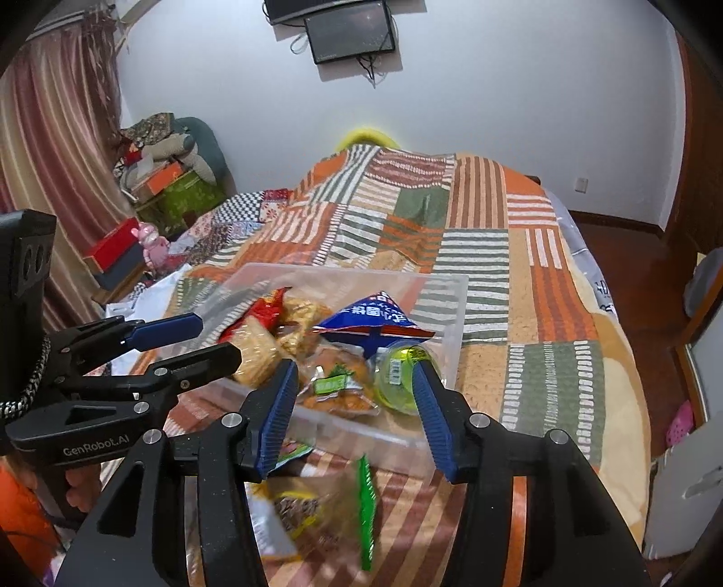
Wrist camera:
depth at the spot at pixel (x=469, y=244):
44.8cm.
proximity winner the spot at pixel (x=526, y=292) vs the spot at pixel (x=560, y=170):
The spot at pixel (x=526, y=292).
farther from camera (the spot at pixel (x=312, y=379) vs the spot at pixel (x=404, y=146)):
The spot at pixel (x=404, y=146).
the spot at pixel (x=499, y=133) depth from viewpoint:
110.2cm.
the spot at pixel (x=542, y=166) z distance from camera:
114.6cm.
